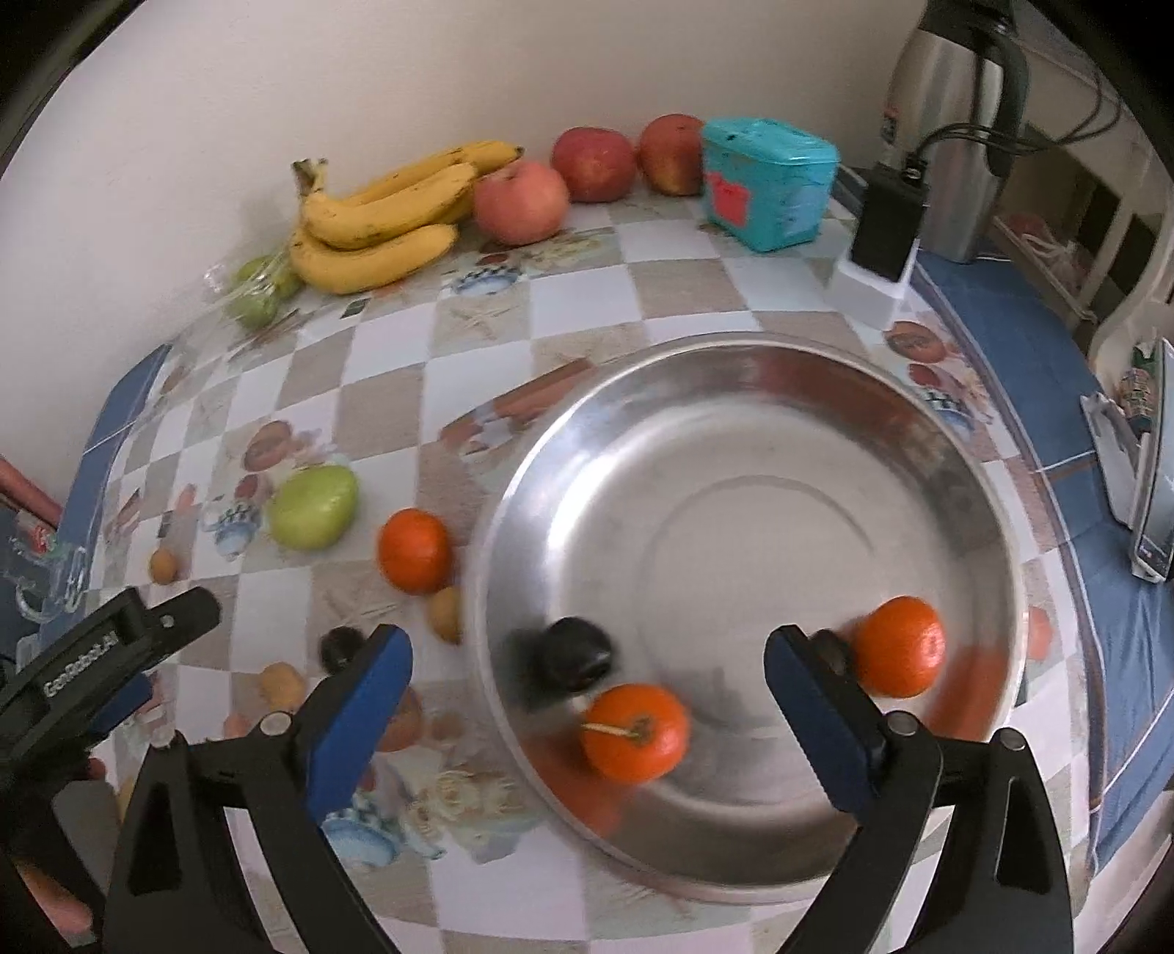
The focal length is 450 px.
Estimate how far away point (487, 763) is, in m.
0.16
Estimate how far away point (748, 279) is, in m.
0.26
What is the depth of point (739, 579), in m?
0.18
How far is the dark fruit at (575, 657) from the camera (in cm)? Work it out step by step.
Actual size: about 2.8 cm
Endpoints: (552, 623), (594, 683)
Apparent size = sqrt((594 - 552)^2 + (683 - 623)^2) = 73 px
Depth = focal length * actual size / apparent size = 450 * 2.8 / 73 = 17.3 cm
